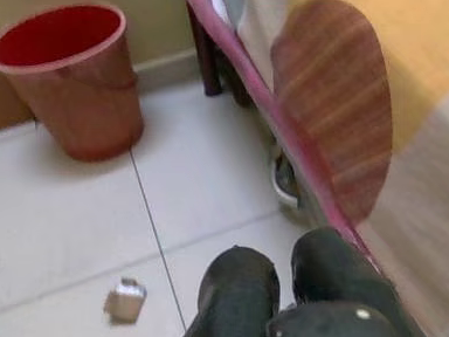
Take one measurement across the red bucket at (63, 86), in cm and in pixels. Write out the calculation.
Actual span: about 24.3 cm
Opposite edges: (21, 94), (133, 73)
Span in pixels = sqrt((133 - 21)^2 + (94 - 73)^2) = 114 px
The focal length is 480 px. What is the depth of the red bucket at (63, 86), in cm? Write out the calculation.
Depth = focal length * actual span / span in pixels = 480 * 24.3 / 114 = 102.3 cm
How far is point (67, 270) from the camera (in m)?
0.996
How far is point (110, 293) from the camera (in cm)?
92.4
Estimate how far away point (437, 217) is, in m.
0.425
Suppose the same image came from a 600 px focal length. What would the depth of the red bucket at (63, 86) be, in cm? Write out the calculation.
Depth = focal length * actual span / span in pixels = 600 * 24.3 / 114 = 127.9 cm
